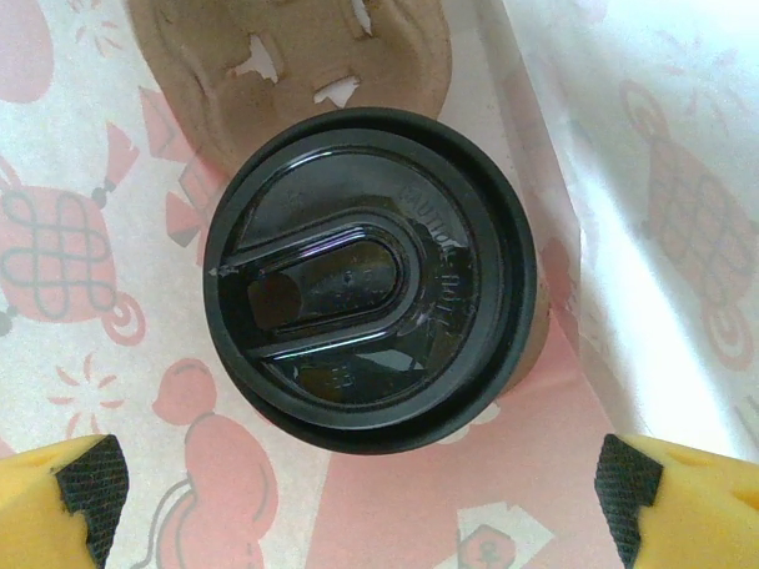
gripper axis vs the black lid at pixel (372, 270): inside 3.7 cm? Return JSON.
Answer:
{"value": true}
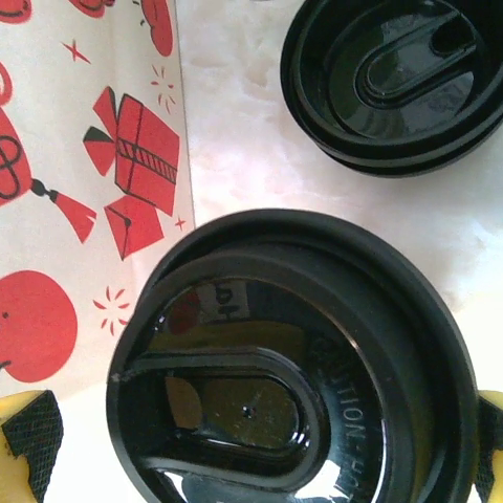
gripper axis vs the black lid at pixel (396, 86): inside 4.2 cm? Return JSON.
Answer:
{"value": false}
